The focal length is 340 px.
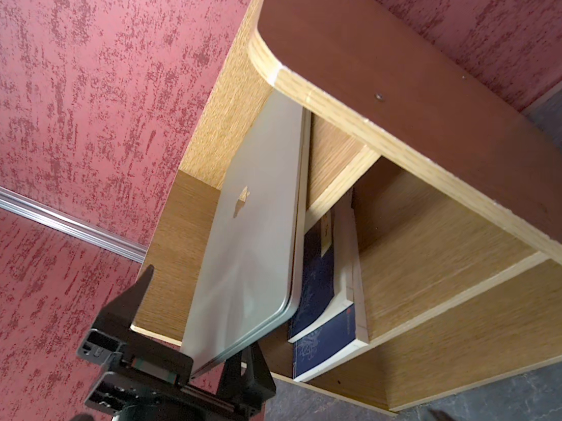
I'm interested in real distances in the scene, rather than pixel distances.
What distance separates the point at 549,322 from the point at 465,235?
158mm

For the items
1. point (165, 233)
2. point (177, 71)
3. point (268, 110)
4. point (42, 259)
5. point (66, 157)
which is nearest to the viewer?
point (268, 110)

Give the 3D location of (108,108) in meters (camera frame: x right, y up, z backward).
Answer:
(-0.325, 0.176, -0.630)

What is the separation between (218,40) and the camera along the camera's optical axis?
0.523 meters

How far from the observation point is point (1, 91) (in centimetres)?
62.7

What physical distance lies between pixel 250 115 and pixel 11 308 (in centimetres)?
73.2

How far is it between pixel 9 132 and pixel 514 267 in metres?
0.891

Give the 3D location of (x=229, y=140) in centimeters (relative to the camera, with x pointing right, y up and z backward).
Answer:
(-7.9, 9.5, -51.4)

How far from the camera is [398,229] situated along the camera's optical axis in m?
0.391

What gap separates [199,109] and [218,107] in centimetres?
14.9

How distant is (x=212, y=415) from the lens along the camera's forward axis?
0.731ft

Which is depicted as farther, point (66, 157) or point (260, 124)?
point (66, 157)

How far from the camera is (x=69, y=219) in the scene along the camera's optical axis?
35.32 inches

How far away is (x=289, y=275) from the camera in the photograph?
202 mm

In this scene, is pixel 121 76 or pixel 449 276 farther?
pixel 121 76

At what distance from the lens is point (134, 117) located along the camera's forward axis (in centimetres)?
64.0

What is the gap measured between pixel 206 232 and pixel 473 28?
1.419 feet

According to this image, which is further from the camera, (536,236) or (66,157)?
(66,157)

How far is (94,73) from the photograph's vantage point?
582 mm

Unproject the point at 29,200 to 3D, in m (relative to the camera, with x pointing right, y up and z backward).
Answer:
(-0.674, 0.024, -0.867)

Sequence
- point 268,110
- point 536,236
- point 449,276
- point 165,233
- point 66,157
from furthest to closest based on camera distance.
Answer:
point 66,157, point 165,233, point 268,110, point 449,276, point 536,236

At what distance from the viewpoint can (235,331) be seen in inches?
9.20

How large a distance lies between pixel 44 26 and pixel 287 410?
815 millimetres
